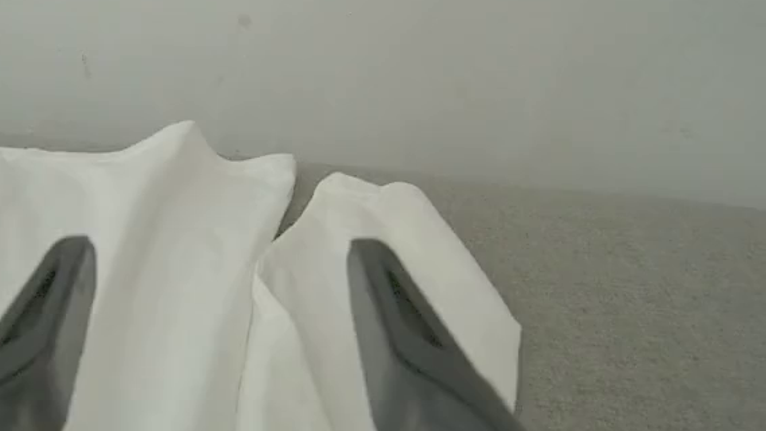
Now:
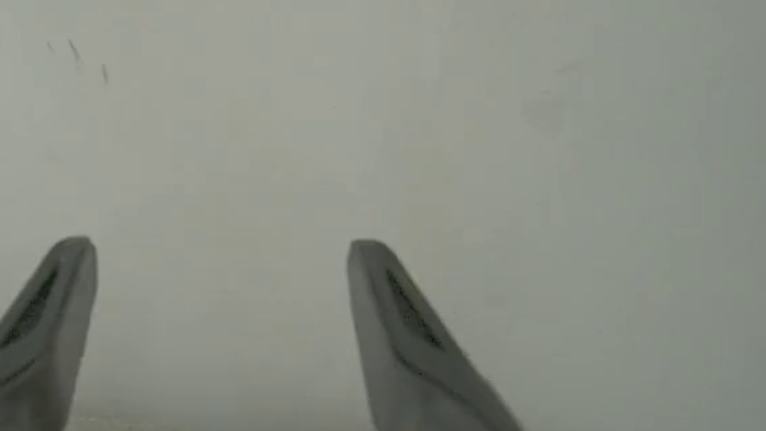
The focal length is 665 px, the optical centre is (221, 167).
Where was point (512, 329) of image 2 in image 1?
[718, 62]
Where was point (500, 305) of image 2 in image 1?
[707, 32]
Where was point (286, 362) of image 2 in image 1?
[463, 115]
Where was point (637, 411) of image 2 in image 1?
out of view
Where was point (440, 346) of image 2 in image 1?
on the gripper
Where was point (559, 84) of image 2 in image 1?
out of view
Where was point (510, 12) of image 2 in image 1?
out of view
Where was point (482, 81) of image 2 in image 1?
out of view
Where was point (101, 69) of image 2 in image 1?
out of view
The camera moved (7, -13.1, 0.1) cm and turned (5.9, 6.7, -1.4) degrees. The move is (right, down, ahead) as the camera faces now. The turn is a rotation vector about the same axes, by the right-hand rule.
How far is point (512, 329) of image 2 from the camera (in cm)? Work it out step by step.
Match in image 1: (718, 62)
Lens distortion: too large to triangulate
Estimated depth ≈ 46.8 cm
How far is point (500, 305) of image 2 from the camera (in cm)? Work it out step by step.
Match in image 1: (707, 32)
Lens distortion: too large to triangulate
Estimated depth ≈ 46.0 cm
